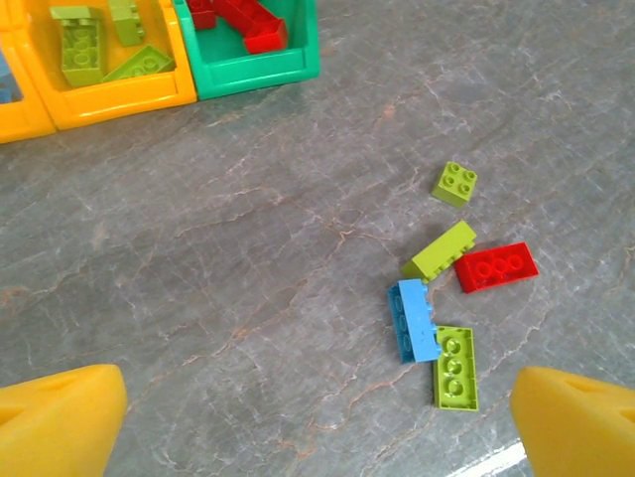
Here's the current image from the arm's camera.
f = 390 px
If the blue brick located at <415, 332> were dragged vertically to the bottom of the photo, would the bottom-left quarter contain it? Answer: no
Which direction, left or right, would you tug the blue brick located at <415, 332> to get it farther from the middle of the image? Answer: right
Within the frame, could more equal-width items be lined up side by side to the right of the long lime green brick located at <454, 242> than to its left? Answer: no
